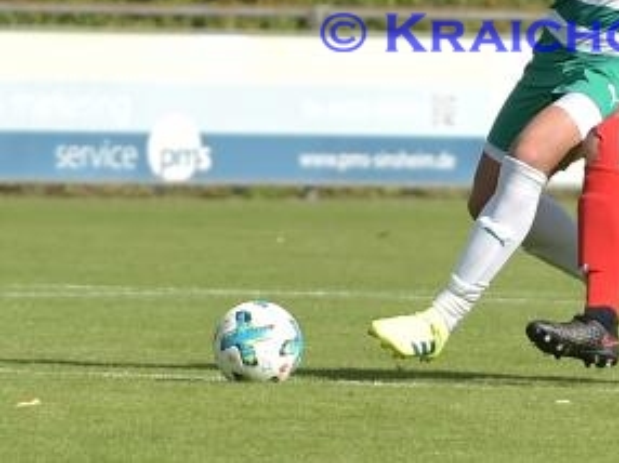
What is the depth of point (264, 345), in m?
17.09
